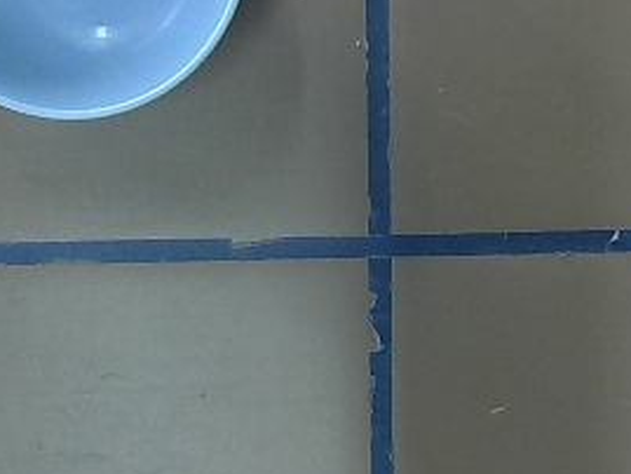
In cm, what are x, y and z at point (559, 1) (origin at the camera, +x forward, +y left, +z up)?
(45.8, -10.2, 9.8)

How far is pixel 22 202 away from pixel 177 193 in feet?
0.219

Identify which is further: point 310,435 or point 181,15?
point 310,435

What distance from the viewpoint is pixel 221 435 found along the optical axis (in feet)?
1.570

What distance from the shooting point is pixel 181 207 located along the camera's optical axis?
47.0 centimetres

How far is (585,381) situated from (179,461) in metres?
0.182

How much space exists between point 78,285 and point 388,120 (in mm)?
151

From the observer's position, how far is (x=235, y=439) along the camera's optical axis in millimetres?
478

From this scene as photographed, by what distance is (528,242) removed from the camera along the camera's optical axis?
468 millimetres

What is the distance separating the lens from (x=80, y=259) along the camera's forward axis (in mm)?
472

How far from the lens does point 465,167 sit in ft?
1.528

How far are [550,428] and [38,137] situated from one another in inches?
10.05

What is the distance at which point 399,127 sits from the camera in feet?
1.524

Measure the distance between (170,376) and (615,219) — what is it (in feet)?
0.673

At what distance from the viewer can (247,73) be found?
1.521ft

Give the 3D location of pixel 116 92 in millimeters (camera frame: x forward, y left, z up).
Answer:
(418, 76, 55)

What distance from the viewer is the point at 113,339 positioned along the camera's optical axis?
0.475m

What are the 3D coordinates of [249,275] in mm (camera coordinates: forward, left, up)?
(472, 28, -17)

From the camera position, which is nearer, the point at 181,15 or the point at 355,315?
the point at 181,15

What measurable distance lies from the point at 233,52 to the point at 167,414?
0.523 ft
